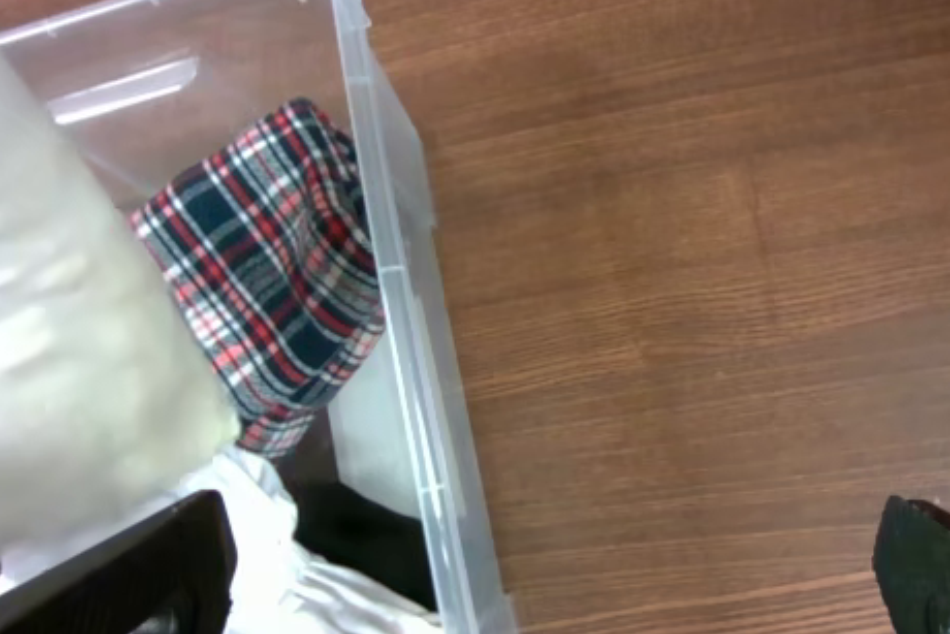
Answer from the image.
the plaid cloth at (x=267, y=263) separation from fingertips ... 0.274 m
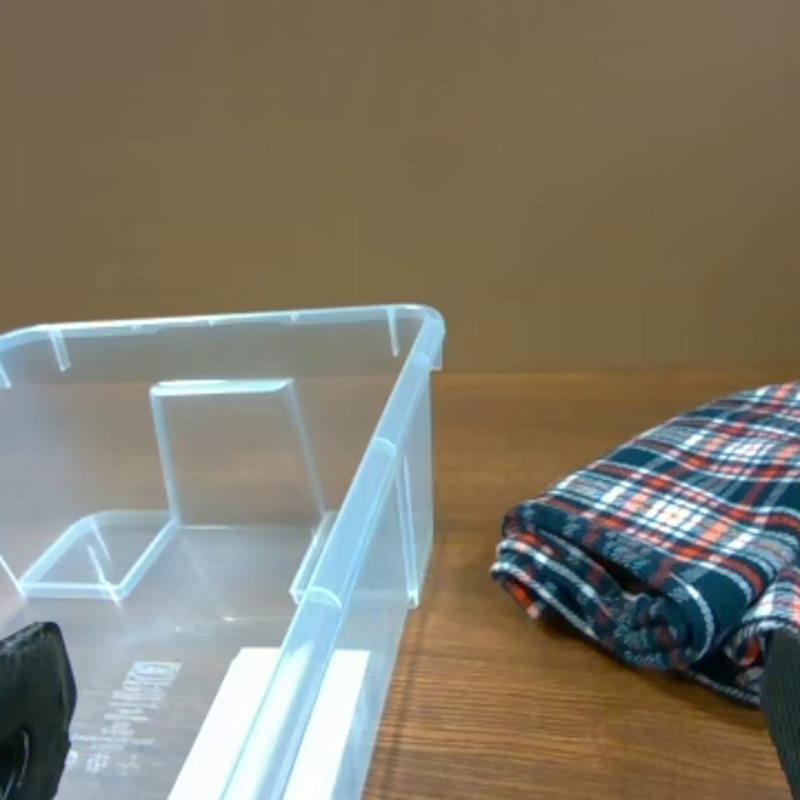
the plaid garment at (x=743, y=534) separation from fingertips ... 0.255 m
